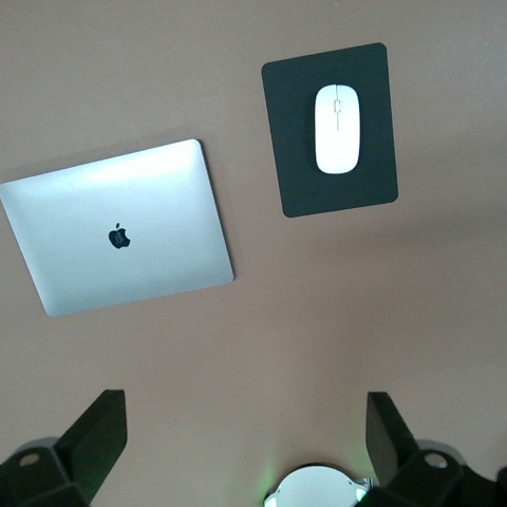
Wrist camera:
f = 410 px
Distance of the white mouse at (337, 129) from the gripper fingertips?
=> 0.445 m
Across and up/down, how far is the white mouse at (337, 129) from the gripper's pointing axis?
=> 0.095 m to the right and 0.197 m up
